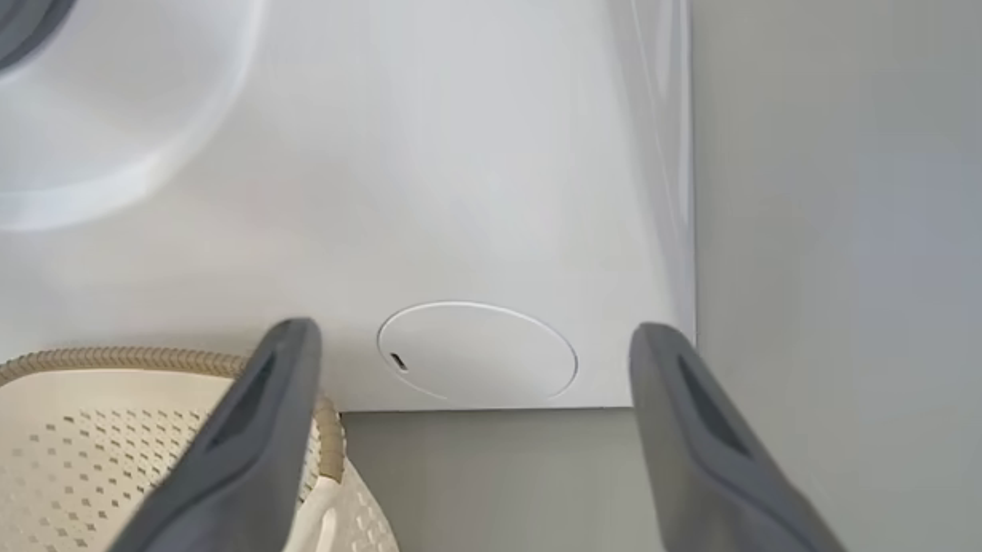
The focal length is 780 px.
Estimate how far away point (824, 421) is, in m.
0.404
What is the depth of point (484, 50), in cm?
25.6
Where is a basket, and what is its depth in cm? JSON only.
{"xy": [67, 536], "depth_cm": 50.1}
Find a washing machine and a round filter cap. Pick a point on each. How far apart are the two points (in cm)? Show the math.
Washing machine: pixel (385, 40), depth: about 25.9 cm
Round filter cap: pixel (473, 353), depth: about 40.6 cm
Offset in the image plane: about 13.5 cm
Depth offset = 40.6 - 25.9 = 14.7 cm
Straight-line distance = sqrt(offset in the image plane^2 + depth offset^2) = sqrt(13.5^2 + 14.7^2) = 20.0 cm
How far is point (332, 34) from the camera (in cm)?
26.1
